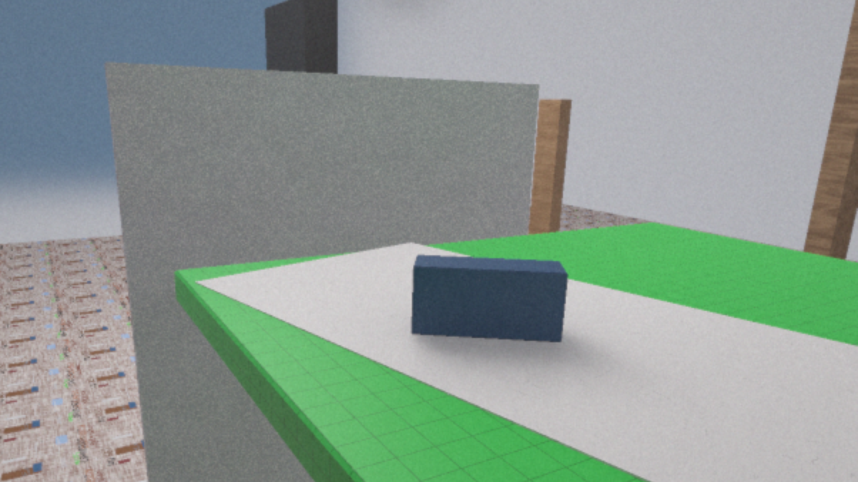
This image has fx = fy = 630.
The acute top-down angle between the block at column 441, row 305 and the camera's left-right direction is 3 deg.
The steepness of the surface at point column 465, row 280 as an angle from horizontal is 90 deg.
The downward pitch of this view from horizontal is 12 deg.
